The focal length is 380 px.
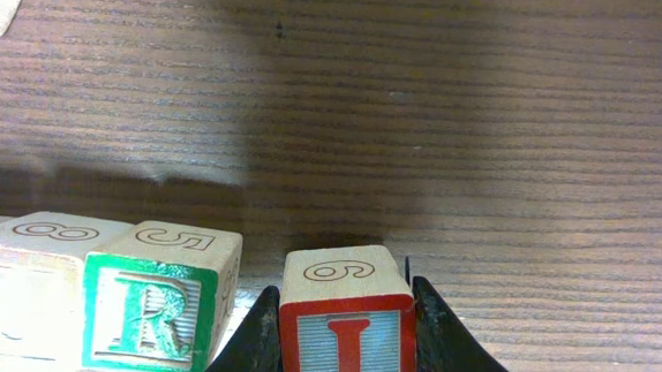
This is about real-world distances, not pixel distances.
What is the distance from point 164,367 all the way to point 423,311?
61mm

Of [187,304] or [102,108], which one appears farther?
[102,108]

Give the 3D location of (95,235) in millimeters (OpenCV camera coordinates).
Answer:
(-61, 13, 97)

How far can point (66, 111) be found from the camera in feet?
0.35

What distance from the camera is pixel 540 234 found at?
0.393ft

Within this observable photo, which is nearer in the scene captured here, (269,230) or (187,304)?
(187,304)

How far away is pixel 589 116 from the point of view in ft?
0.38

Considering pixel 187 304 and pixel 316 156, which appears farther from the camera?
pixel 316 156

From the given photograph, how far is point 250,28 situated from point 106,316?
8.3 cm

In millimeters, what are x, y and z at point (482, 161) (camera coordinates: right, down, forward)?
(47, -8, 115)

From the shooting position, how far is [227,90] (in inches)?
4.27

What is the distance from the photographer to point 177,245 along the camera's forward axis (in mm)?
95

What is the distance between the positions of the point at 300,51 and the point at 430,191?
58 millimetres

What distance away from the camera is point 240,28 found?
10.6cm

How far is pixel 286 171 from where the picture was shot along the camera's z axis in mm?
113

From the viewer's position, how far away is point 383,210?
0.12 metres

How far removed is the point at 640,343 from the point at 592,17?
11.1 cm

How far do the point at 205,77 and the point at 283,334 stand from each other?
2.90 inches

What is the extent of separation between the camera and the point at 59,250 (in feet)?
0.28

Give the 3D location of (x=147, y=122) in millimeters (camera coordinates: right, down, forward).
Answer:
(-53, -18, 109)

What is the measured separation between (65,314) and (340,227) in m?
0.07
